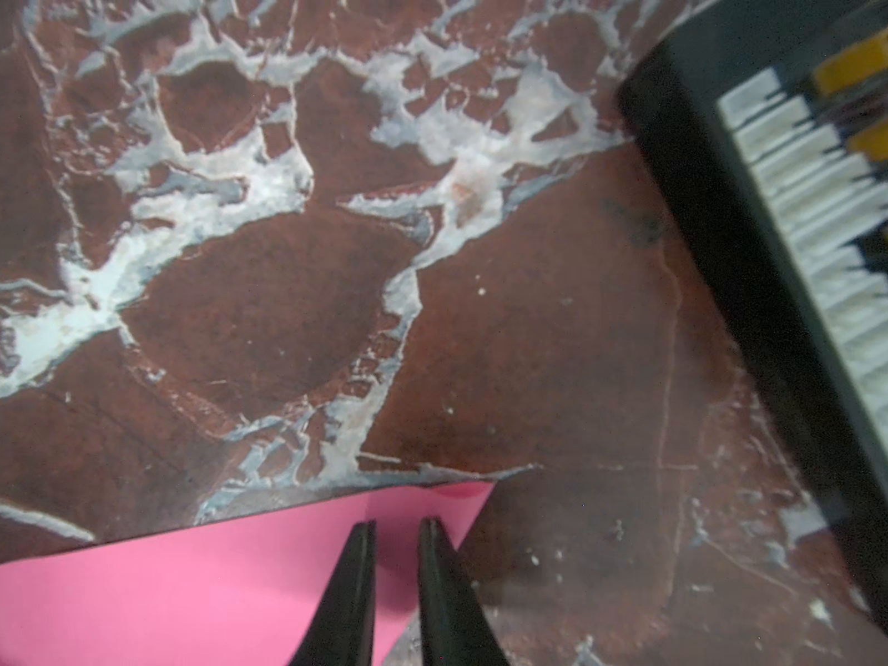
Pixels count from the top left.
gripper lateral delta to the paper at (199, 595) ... 5 centimetres left.
